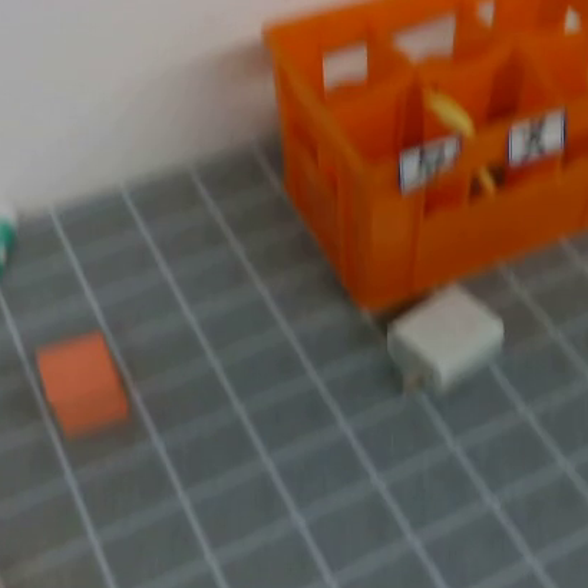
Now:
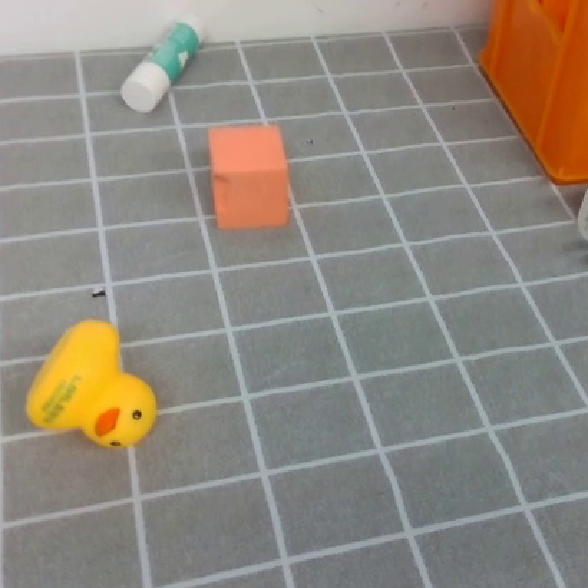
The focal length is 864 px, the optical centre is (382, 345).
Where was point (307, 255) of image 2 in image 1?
[152, 439]
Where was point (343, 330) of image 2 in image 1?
[195, 512]
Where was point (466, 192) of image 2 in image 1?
[288, 336]
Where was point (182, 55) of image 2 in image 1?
[0, 249]
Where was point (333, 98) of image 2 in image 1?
[152, 254]
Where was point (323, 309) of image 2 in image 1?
[174, 494]
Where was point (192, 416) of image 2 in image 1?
out of view
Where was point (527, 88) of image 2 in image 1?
[323, 223]
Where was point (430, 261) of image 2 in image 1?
[263, 419]
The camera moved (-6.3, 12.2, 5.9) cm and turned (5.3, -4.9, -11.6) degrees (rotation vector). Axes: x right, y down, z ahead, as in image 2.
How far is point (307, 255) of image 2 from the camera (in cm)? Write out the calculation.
In image 1: (152, 439)
Lens distortion: small
With the camera's turn undone = (152, 439) rotated by (-5.3, 4.9, 11.6) degrees = (205, 477)
Disparity in y = 477 - 255 = 222 px
Pixels from centre = 477 - 345 = 132 px
Depth = (focal length × move down - pixels from centre × move ahead) / disparity = (864 × 12.2 - 132 × 5.9) / 222 = (10540.8 - 778.8) / 222 = 9762 / 222 = 44.0 cm
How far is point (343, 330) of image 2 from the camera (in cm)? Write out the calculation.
In image 1: (195, 512)
Lens distortion: small
With the camera's turn undone = (195, 512) rotated by (-5.3, 4.9, 11.6) degrees = (230, 558)
Disparity in y = 558 - 330 = 228 px
Pixels from centre = 558 - 345 = 213 px
Depth = (focal length × move down - pixels from centre × move ahead) / disparity = (864 × 12.2 - 213 × 5.9) / 228 = (10540.8 - 1256.7) / 228 = 9284.1 / 228 = 40.7 cm
